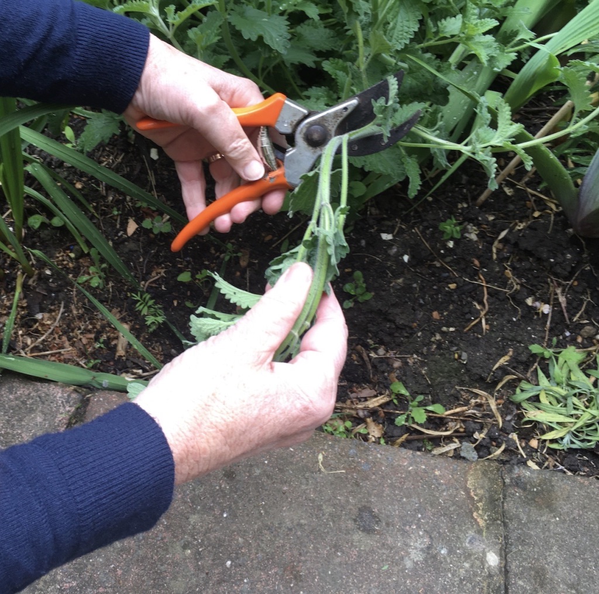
What is the true length of the orange shear handle seen at <243, 114>, not its size in pixels (cm)? No need to be exact.
12 cm.
How long do you think the metal spring is (cm)? No need to be exact.
4 cm.
Is the metal spring's width under 2.7 cm?
Yes.
